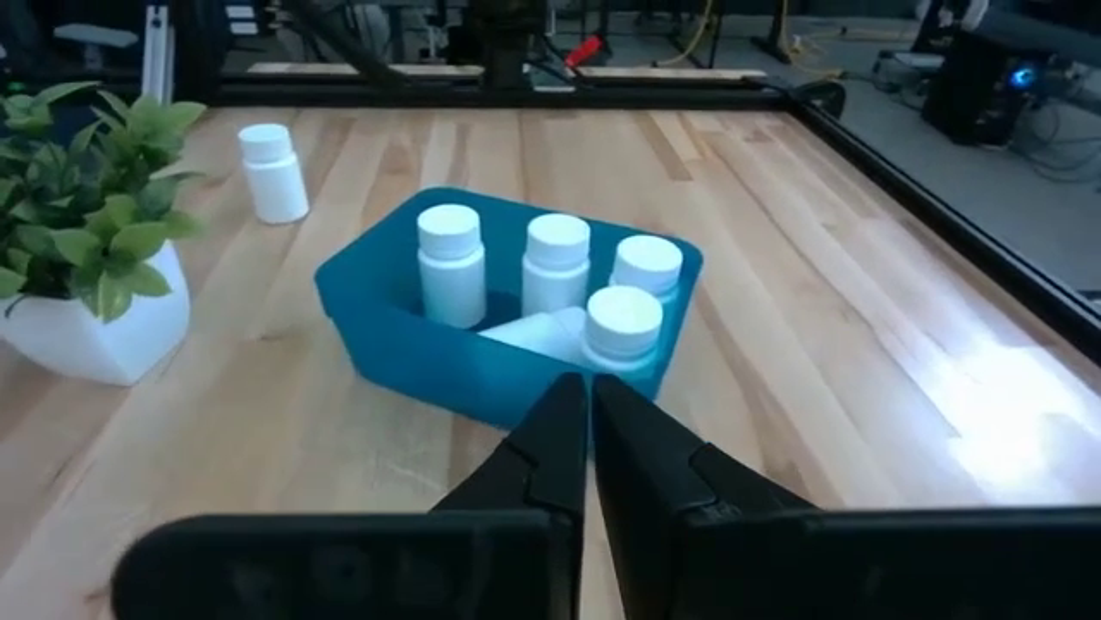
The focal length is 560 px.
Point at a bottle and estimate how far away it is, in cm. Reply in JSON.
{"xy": [449, 224], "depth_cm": 31.9}
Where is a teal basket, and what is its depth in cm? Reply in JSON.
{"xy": [453, 369], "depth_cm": 27.7}
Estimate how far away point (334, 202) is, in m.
0.49
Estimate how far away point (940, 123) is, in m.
3.11
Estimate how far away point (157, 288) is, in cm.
24.9
